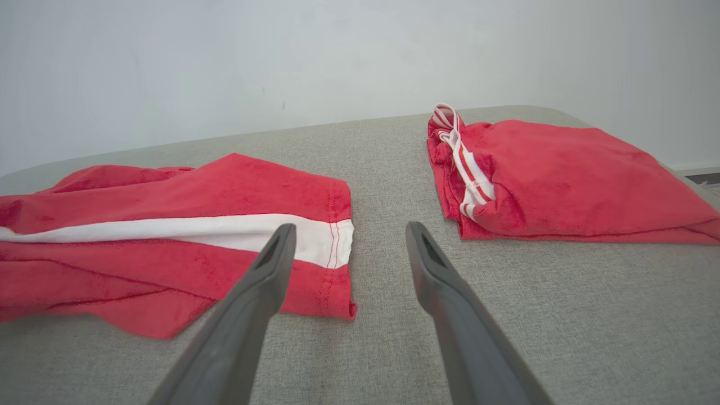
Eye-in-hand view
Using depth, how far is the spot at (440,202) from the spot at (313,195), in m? ~0.107m
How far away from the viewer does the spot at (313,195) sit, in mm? ~216mm
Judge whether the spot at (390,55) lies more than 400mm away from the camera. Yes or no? yes
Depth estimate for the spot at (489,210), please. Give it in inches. ~7.3in
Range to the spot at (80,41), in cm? ~49.5cm
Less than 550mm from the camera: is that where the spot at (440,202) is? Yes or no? yes
